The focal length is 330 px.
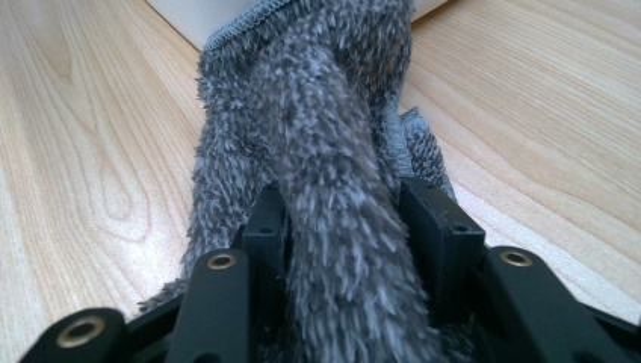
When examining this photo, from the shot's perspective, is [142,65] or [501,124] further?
[142,65]

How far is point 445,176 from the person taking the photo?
0.359 ft

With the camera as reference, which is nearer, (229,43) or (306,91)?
(306,91)

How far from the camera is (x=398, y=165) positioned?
0.330ft

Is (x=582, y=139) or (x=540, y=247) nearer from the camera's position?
(x=540, y=247)

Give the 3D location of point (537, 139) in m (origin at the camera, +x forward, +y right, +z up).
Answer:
(0.130, 0.087, 0.016)

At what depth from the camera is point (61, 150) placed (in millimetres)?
146

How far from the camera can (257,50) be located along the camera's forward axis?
0.116 m

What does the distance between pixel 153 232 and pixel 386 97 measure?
0.326 ft

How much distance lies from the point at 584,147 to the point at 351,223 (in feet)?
0.379

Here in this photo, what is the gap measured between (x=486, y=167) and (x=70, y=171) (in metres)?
0.170

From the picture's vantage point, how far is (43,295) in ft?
0.361

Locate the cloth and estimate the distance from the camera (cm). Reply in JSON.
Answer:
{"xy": [303, 91], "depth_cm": 8.7}

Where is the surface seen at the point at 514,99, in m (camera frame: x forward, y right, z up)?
(0.143, 0.085, 0.036)

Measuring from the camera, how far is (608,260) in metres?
0.103

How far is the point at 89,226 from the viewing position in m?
0.123

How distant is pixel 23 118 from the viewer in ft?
0.523
